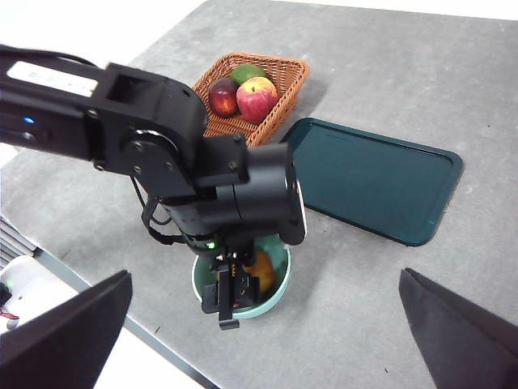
Suppose a toy car drives from the dark teal tray at pixel (x=389, y=186) straight to the photo's left side. Does it have to cross the middle of the photo?
yes
Which way should the gripper drift, left or right, to bump into the dark teal tray at pixel (x=389, y=186)?
right
